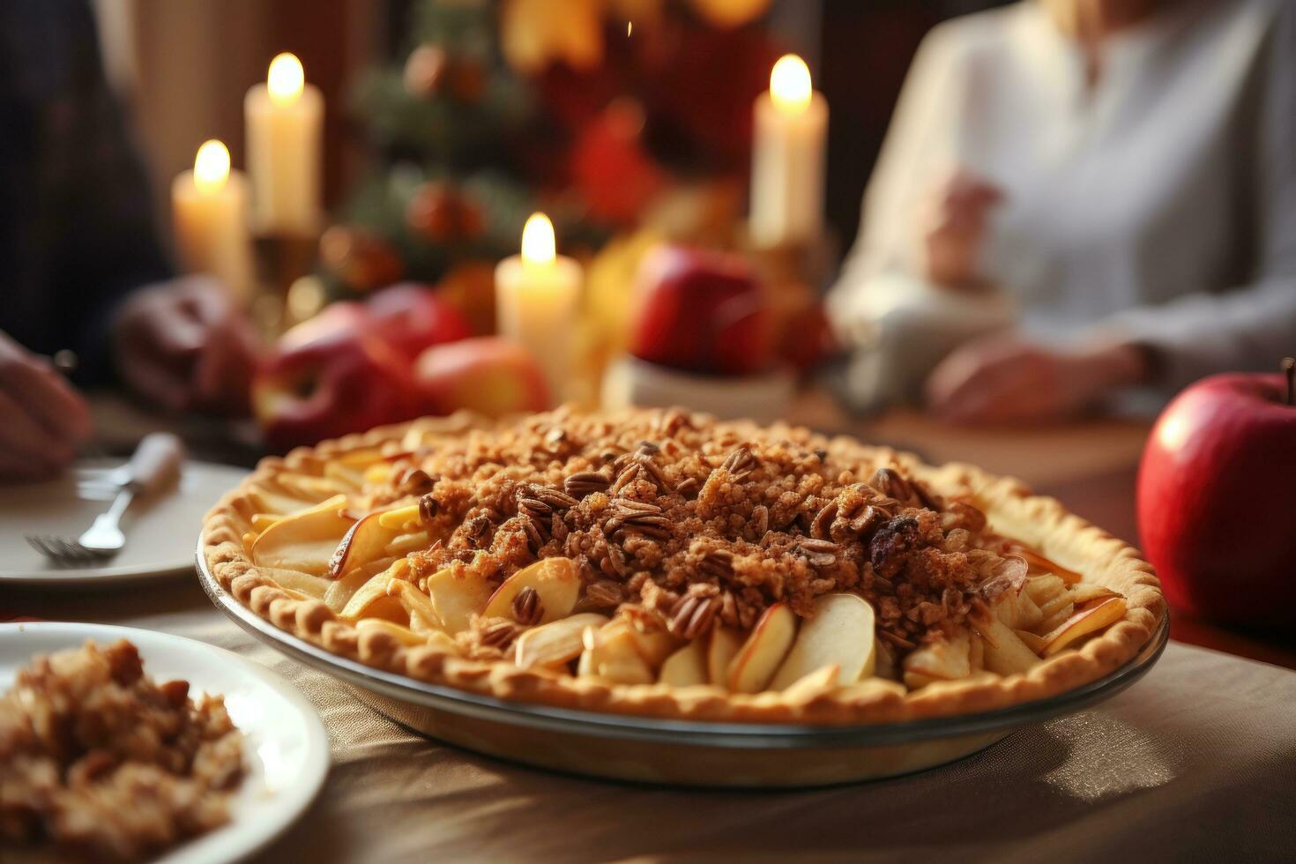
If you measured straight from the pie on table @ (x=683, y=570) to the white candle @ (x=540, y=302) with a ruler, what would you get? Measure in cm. 31.7 cm.
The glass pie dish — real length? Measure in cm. 25.9 cm.
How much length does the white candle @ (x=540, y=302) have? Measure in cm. 8.7 cm.
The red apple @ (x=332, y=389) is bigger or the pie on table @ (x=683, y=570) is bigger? The pie on table.
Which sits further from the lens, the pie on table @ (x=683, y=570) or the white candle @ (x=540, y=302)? The white candle.
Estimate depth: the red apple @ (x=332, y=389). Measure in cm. 78.0 cm.
